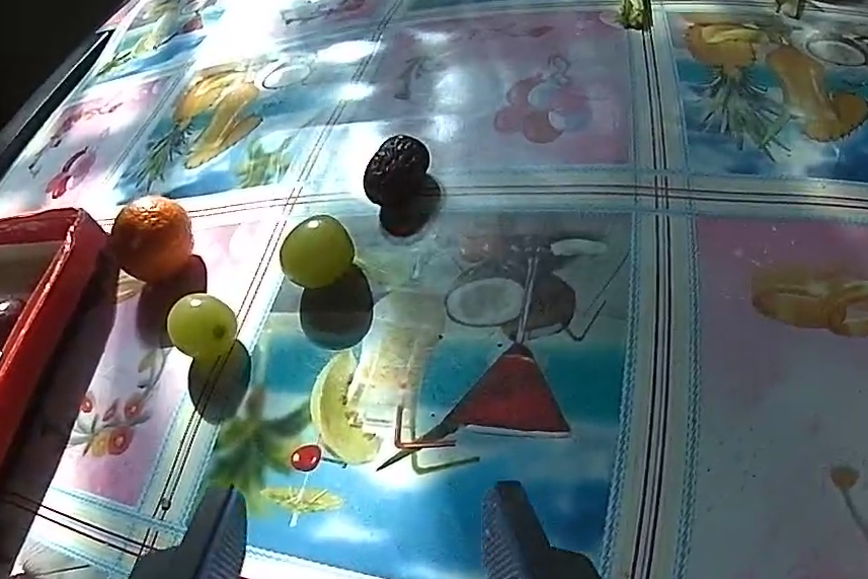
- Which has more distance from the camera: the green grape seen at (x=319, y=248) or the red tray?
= red tray
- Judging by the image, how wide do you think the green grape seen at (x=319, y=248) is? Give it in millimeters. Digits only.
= 26
